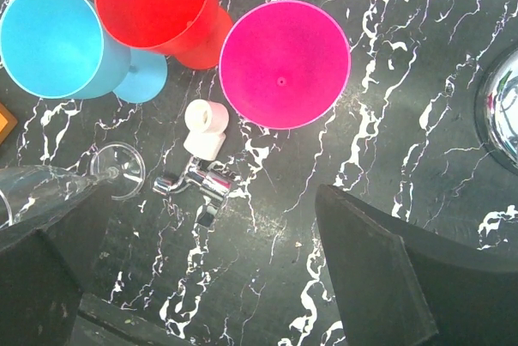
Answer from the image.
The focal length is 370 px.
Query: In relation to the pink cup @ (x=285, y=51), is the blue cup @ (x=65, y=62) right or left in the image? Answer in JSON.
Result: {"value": "left"}
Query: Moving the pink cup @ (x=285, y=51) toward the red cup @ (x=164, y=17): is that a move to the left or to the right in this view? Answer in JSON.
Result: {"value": "left"}
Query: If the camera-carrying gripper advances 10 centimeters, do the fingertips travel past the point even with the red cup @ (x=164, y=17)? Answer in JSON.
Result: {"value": false}
